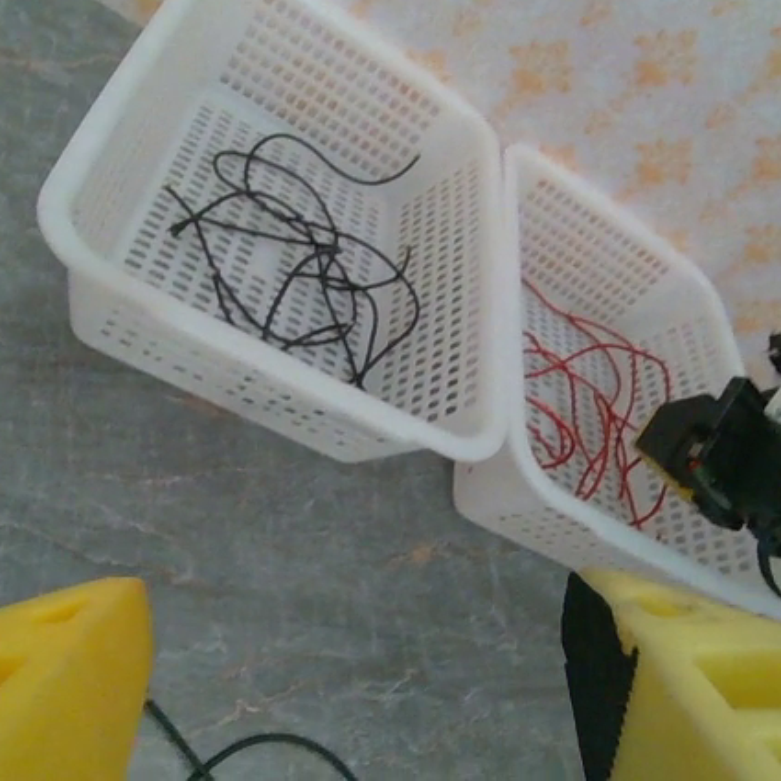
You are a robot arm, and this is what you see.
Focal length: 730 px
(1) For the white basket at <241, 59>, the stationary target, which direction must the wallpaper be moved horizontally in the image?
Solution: Left
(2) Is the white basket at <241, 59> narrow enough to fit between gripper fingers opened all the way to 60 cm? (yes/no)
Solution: Yes
